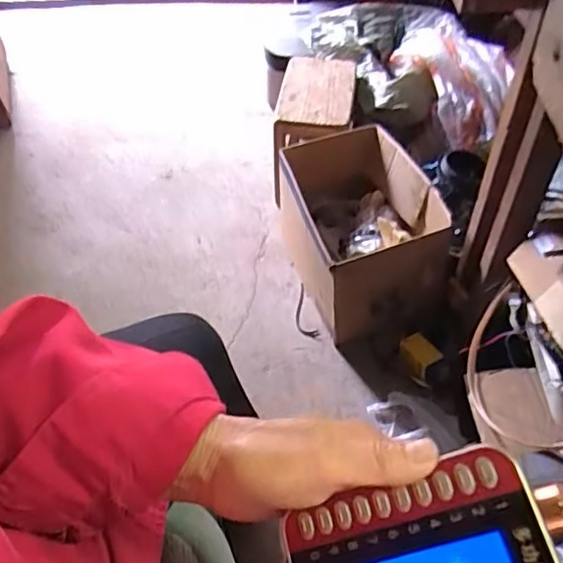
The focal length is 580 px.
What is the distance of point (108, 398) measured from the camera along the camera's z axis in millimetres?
310

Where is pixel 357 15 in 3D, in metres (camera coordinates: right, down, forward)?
(0.209, -0.732, 1.569)

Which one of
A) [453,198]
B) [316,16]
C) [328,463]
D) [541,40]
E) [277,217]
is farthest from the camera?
[316,16]

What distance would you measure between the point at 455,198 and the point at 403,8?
0.610 meters

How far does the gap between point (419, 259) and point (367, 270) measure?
10.8 cm

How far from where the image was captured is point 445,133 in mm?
1381

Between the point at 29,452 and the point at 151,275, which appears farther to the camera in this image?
the point at 151,275

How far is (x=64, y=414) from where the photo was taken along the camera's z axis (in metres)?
0.304

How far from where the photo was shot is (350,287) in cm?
107.3

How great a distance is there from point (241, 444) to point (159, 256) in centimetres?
113.8

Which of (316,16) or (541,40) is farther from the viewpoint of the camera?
(316,16)

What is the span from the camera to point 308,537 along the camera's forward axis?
1.033 feet

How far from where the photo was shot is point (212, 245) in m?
1.398

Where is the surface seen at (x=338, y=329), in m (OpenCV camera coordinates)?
(0.112, 0.094, 1.164)

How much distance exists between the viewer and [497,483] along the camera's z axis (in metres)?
0.280

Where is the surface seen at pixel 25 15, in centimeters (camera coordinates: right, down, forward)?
(-98.0, -101.7, 217.5)

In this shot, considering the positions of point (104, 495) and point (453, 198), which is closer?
point (104, 495)

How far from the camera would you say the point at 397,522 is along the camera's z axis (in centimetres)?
29.6

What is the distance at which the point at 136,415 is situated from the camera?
30.7 cm

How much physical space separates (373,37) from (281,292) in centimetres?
76.1

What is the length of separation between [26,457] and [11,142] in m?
1.546

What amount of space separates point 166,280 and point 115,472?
1.088m

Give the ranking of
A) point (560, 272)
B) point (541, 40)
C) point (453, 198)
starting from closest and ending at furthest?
point (541, 40)
point (560, 272)
point (453, 198)
